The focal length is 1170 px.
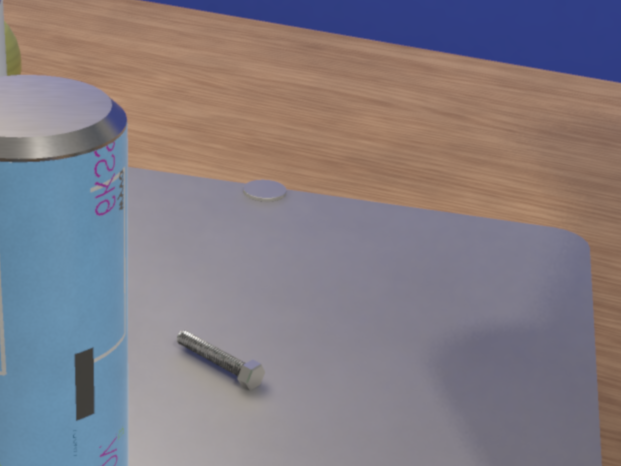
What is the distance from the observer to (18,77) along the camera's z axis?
1.064ft

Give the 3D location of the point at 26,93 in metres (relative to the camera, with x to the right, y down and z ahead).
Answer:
(-0.076, -0.038, 0.314)

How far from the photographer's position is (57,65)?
2.389 feet

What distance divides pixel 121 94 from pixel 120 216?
389mm

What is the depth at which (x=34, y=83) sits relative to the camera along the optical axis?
0.321 metres

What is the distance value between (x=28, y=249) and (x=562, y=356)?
0.805 ft

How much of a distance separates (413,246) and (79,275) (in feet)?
0.849

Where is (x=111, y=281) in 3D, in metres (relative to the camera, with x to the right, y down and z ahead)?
(-0.054, 0.013, 0.318)

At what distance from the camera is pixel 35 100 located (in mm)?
310

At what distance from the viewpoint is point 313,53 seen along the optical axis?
783mm

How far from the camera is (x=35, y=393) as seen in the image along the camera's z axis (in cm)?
31.8

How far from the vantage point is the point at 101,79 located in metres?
0.711

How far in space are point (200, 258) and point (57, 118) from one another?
0.729 ft

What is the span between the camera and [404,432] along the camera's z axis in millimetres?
415

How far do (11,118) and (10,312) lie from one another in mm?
51

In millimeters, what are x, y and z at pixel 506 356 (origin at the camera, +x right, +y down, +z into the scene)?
(77, 49, 464)

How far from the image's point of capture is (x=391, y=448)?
40.6 cm
